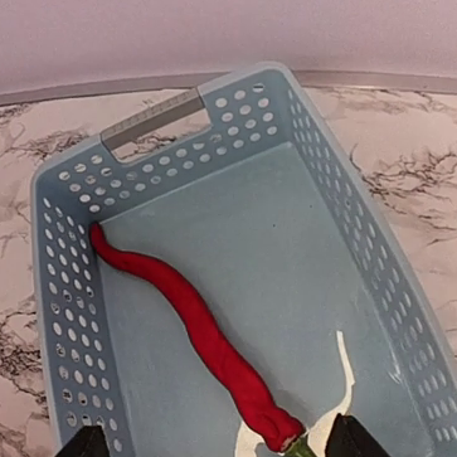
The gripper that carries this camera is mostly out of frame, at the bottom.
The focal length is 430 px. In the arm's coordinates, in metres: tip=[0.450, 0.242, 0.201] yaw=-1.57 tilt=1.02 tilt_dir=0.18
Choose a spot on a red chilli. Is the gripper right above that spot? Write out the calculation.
Red chilli: pixel (266, 418)
Spot straight below the gripper: (292, 448)
Error right in the picture ~ -0.015 m
Error up in the picture ~ 0.020 m
Picture right, in the arm's axes = (cos(yaw), sin(yaw)) = (cos(-1.57), sin(-1.57)) = (0.001, -1.000)
Picture up, in the arm's axes = (-sin(yaw), cos(yaw)) = (1.000, 0.001)
Move = error right * picture right + error up * picture up = -0.015 * (0.001, -1.000) + 0.020 * (1.000, 0.001) = (0.020, 0.015) m
Target = tip + move = (0.450, 0.242) + (0.020, 0.015) = (0.470, 0.257) m
Length of the move = sqrt(0.020**2 + 0.015**2) = 0.025 m
Lined up (within 0.02 m)? 0.025 >= 0.02, so no
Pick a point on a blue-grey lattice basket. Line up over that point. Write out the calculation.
Blue-grey lattice basket: pixel (256, 204)
Spot straight below the gripper: (292, 448)
Error right in the picture ~ -0.016 m
Error up in the picture ~ 0.183 m
Picture right, in the arm's axes = (cos(yaw), sin(yaw)) = (cos(-1.57), sin(-1.57)) = (0.001, -1.000)
Picture up, in the arm's axes = (-sin(yaw), cos(yaw)) = (1.000, 0.001)
Move = error right * picture right + error up * picture up = -0.016 * (0.001, -1.000) + 0.183 * (1.000, 0.001) = (0.183, 0.016) m
Target = tip + move = (0.450, 0.242) + (0.183, 0.016) = (0.633, 0.258) m
Length of the move = sqrt(0.183**2 + 0.016**2) = 0.184 m
Already lined up (within 0.02 m)? 0.184 >= 0.02, so no
